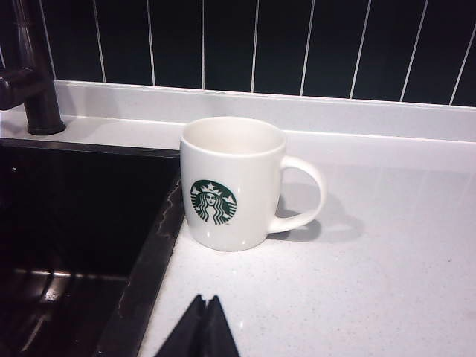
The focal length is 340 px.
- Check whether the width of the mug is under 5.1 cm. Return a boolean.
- false
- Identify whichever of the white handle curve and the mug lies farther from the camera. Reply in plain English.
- The white handle curve is farther.
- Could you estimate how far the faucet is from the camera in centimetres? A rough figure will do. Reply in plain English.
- It's 43 cm away.
